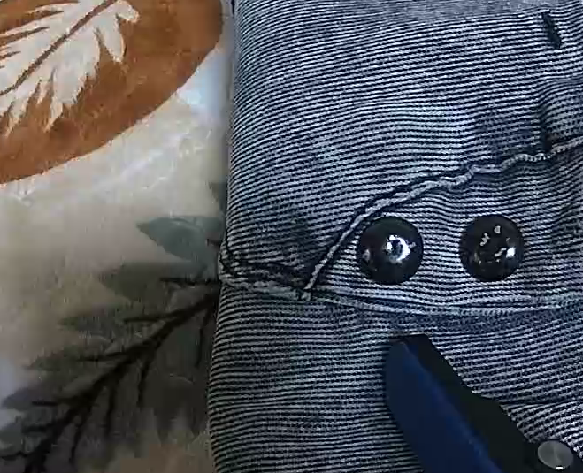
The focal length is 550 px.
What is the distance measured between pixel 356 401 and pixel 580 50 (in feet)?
0.306

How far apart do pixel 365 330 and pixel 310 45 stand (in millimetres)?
67

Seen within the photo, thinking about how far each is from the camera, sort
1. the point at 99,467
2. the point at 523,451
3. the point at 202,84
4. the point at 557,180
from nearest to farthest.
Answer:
the point at 523,451 → the point at 557,180 → the point at 99,467 → the point at 202,84

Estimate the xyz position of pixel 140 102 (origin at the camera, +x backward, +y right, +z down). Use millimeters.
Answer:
(-169, -49, -44)

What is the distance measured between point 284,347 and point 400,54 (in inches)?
2.82

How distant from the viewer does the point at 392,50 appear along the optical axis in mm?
122

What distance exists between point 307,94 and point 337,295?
4.6cm

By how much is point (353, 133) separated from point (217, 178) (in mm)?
52

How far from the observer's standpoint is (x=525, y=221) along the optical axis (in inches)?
4.31

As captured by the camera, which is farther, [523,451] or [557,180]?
[557,180]

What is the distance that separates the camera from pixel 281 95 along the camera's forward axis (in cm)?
12.5

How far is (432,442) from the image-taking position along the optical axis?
0.091 metres

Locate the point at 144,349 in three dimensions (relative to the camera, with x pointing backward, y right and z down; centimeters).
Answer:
(-13.8, -3.8, 3.0)

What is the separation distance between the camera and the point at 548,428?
9.8cm

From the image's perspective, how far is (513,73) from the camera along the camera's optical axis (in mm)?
115

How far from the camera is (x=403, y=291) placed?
11.4 cm

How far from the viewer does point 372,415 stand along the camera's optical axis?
0.107m

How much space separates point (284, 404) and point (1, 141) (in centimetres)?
12.8

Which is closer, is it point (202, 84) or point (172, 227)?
point (172, 227)

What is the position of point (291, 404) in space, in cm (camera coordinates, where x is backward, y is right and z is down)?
(-11.0, 0.1, 3.5)

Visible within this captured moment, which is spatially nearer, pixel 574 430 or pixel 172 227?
pixel 574 430

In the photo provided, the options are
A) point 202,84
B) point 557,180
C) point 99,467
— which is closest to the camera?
point 557,180

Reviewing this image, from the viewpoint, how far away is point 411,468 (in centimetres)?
10.0
